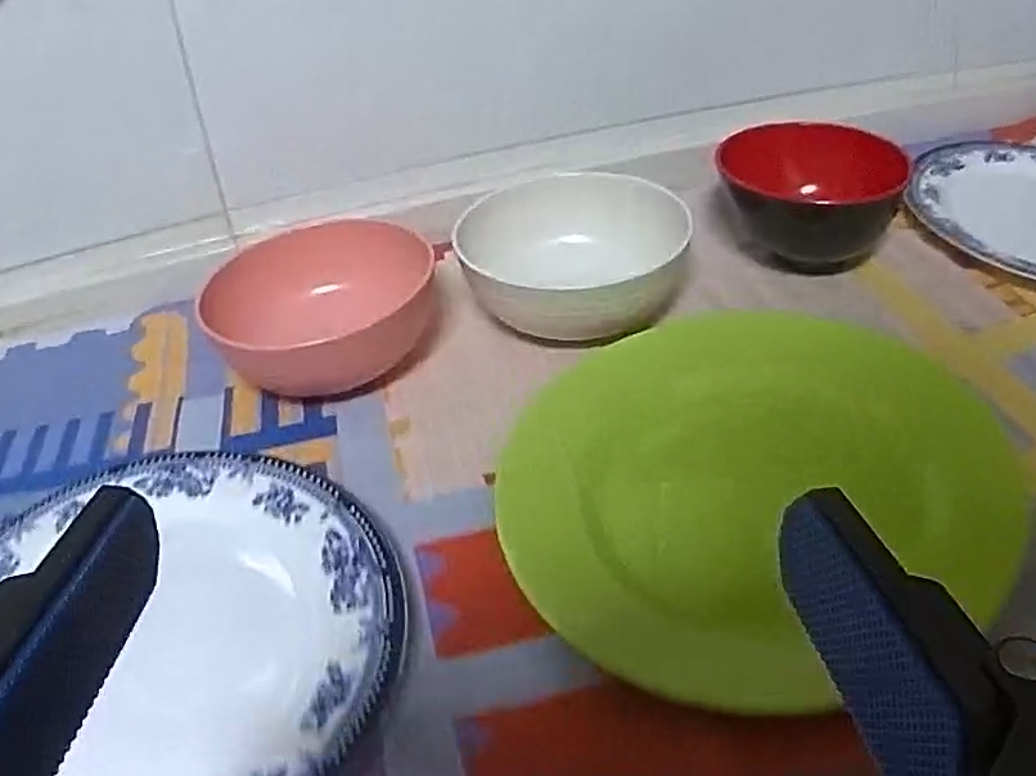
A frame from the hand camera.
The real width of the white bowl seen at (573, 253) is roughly 0.129 m.
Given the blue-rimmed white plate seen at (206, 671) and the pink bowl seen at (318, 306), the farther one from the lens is the pink bowl.
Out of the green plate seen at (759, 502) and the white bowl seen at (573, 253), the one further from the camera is the white bowl.
